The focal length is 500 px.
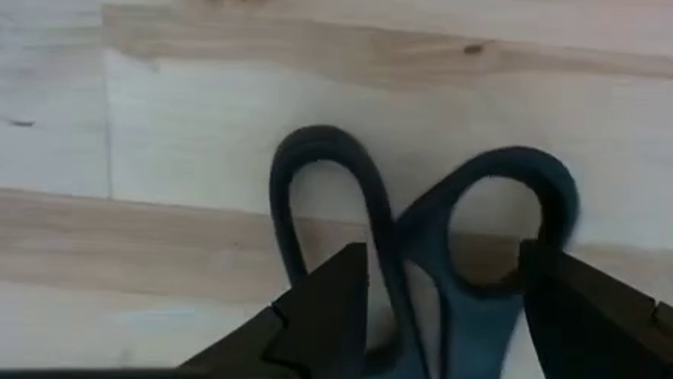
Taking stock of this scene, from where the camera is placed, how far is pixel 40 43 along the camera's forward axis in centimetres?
12.2

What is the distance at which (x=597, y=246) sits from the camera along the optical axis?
0.12 meters

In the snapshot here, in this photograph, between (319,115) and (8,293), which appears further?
(8,293)

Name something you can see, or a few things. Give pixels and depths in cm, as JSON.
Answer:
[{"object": "black-handled scissors", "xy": [428, 241], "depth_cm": 11.4}]

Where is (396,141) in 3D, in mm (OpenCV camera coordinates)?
(15, -11, 119)

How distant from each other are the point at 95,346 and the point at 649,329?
134mm

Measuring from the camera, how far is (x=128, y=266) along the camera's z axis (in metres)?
0.14

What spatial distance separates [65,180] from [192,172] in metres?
0.03

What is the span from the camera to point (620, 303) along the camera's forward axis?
0.230 feet

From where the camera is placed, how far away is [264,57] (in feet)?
0.38

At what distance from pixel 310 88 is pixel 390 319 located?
0.06 metres

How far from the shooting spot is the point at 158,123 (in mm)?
124

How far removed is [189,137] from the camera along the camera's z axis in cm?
12.4

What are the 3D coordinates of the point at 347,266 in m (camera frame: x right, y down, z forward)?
(0.002, 0.014, 0.091)

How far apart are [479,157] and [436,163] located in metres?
0.01

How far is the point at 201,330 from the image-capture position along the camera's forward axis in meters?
0.14

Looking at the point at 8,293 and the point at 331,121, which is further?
the point at 8,293

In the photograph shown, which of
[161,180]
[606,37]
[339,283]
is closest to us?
[339,283]
